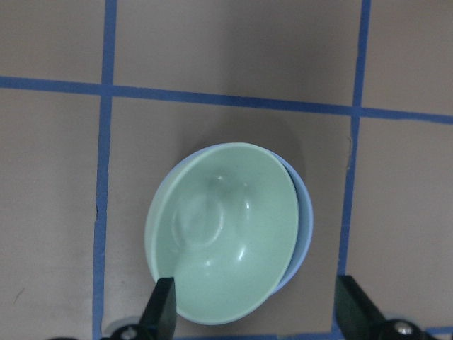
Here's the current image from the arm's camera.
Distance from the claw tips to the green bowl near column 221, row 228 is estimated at 15.4 cm.
